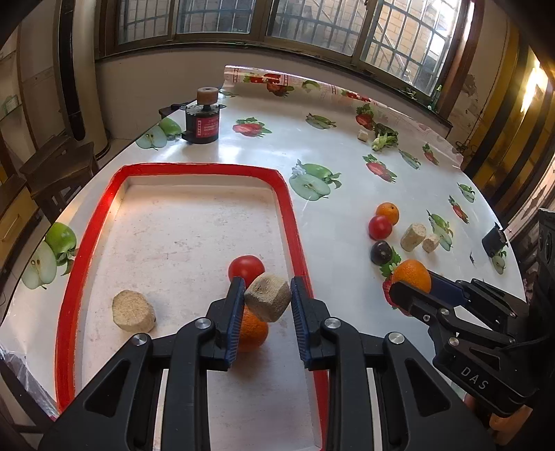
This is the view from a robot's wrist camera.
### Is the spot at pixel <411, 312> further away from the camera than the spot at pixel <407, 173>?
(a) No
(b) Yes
(a) No

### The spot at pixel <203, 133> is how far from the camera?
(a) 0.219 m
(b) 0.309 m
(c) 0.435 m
(b) 0.309 m

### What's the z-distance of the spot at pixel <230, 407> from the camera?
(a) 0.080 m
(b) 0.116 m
(b) 0.116 m

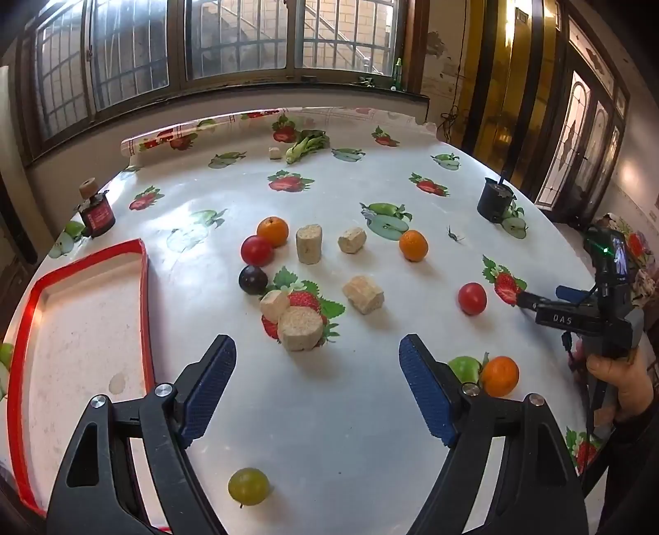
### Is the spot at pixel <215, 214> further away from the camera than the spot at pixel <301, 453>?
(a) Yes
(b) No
(a) Yes

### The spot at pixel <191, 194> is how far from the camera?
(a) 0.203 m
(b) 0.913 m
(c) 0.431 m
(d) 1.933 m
(c) 0.431 m

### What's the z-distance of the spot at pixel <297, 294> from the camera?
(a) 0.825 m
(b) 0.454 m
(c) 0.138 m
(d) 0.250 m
(d) 0.250 m

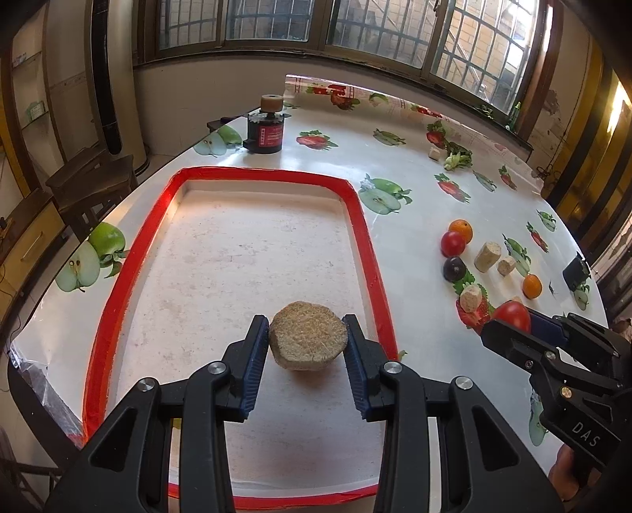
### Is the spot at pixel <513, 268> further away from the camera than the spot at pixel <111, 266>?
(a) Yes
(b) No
(a) Yes

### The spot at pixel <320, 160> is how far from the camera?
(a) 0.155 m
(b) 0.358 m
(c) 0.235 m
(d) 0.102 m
(b) 0.358 m

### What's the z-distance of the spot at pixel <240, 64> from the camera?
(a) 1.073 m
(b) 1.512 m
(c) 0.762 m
(a) 1.073 m

